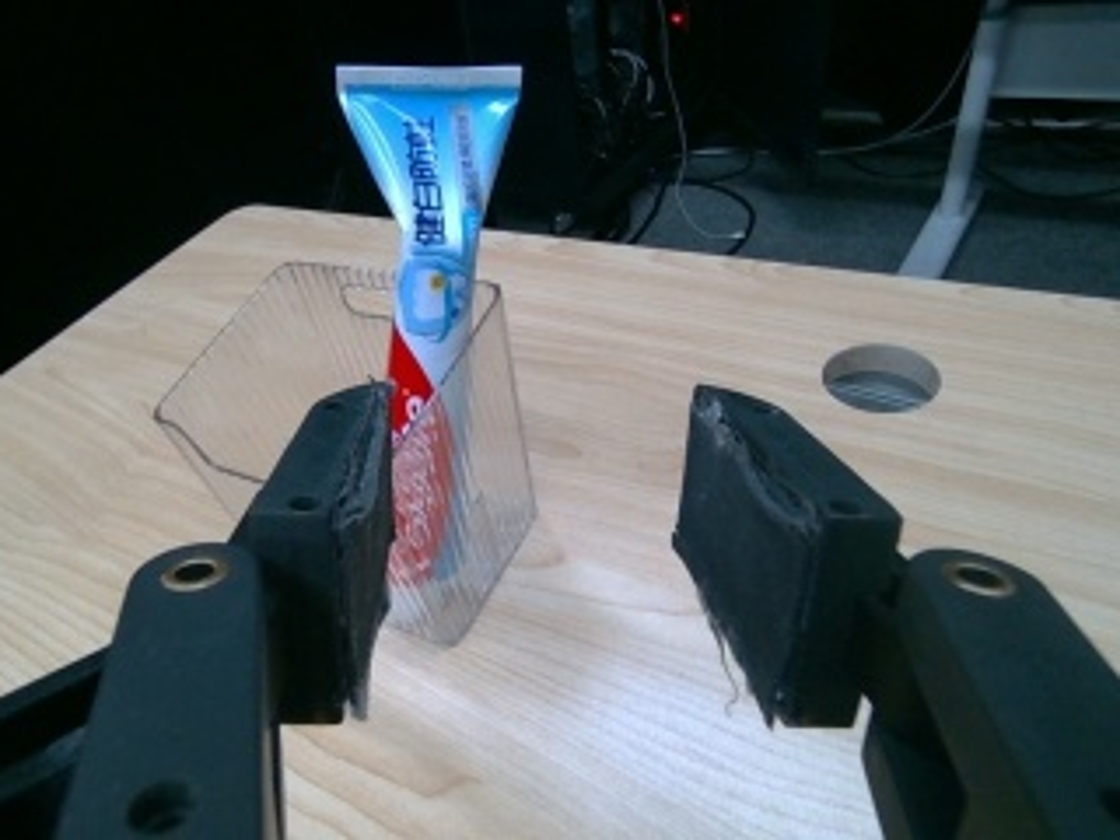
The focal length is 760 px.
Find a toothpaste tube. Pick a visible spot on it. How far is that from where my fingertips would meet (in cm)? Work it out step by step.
Where the fingertips would meet: pixel (538, 464), depth ≈ 11.2 cm
Toothpaste tube: pixel (432, 113), depth ≈ 24.1 cm
Forward = object depth − fingertip depth = 24.1 − 11.2 = 12.9 cm
Right of the fingertips ≈ -2.3 cm
Down from the fingertips ≈ -10.3 cm
Total distance = √(forward² + right² + down²) = √(12.9² + (-2.3)² + (-10.3)²) = 16.7 cm
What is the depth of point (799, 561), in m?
0.07
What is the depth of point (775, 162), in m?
1.80
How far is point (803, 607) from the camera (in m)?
0.07
